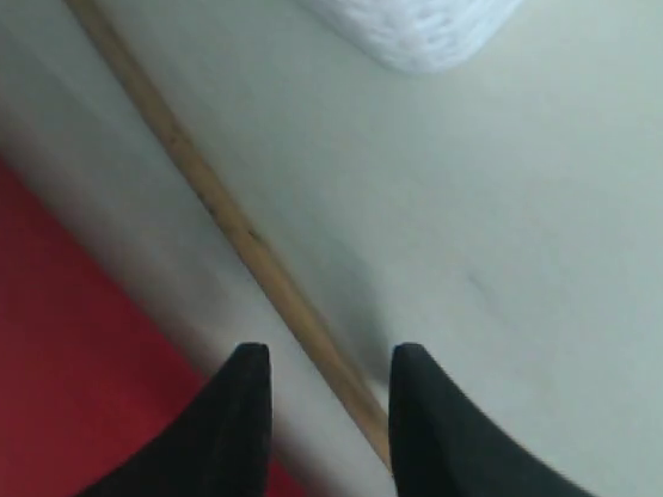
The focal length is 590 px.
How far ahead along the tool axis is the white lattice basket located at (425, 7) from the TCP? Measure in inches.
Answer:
0.5 in.
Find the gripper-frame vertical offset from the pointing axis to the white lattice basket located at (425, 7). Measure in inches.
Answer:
It's 2.9 in up in the gripper's frame.
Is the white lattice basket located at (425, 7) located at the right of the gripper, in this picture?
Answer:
Yes
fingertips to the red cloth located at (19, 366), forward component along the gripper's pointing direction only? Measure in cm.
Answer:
It's 3.0 cm.
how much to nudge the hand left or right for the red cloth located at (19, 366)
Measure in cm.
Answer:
About 8.0 cm to the left, I think.
